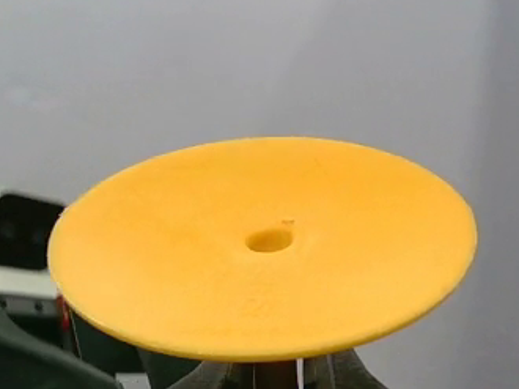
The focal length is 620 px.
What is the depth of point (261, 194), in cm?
12.2
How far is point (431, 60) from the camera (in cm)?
73.4
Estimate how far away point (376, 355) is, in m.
0.769
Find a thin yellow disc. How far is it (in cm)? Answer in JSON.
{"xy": [246, 249], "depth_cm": 10.7}
